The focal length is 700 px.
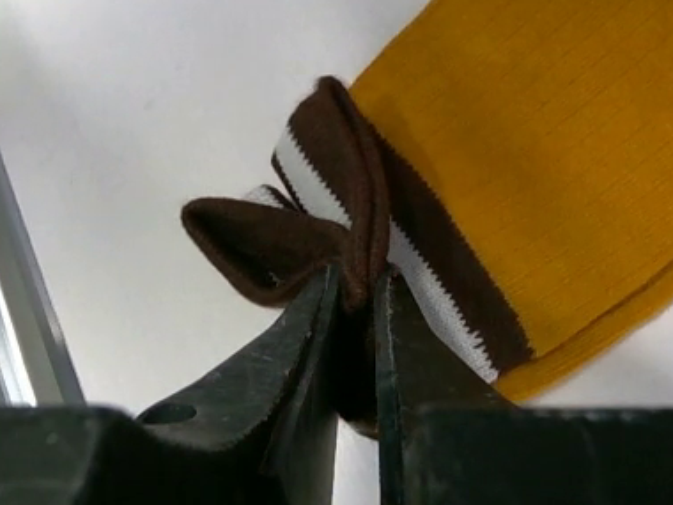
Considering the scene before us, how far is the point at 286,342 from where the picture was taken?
0.336 feet

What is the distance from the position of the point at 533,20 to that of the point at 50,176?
0.509 ft

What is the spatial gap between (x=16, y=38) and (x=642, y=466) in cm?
25.1

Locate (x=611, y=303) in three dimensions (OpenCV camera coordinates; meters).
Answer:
(0.056, 0.010, 0.138)

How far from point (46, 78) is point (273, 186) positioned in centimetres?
9.8

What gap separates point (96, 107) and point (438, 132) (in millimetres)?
115

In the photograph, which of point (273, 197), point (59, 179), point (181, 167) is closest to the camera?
point (273, 197)

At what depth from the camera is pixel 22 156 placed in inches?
9.03

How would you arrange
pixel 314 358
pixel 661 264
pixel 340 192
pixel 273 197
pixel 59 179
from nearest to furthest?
pixel 314 358 < pixel 661 264 < pixel 340 192 < pixel 273 197 < pixel 59 179

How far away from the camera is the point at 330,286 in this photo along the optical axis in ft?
0.430

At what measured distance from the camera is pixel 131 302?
0.667 ft

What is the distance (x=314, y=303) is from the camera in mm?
120

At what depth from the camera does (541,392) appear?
148 mm

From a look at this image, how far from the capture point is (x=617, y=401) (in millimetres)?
141

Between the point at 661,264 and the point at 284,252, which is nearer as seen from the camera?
the point at 661,264

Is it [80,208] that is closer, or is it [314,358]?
[314,358]

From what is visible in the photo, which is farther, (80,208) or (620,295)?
(80,208)

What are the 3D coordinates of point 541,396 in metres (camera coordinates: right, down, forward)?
(0.044, 0.030, 0.148)

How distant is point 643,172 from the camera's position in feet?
0.444

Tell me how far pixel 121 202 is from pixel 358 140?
0.086 meters

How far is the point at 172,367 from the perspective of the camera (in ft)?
0.640

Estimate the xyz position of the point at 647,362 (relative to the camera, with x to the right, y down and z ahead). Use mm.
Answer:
(63, 22, 139)

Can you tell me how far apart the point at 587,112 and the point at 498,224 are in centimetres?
3.0
